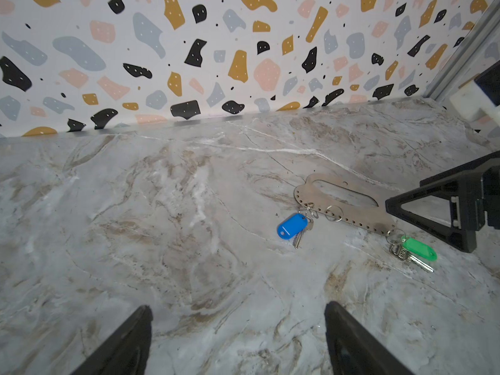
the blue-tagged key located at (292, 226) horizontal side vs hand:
right
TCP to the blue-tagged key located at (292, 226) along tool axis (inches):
7.1
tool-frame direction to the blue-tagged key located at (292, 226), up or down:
down
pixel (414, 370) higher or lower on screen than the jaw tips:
lower
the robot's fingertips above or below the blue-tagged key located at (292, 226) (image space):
below
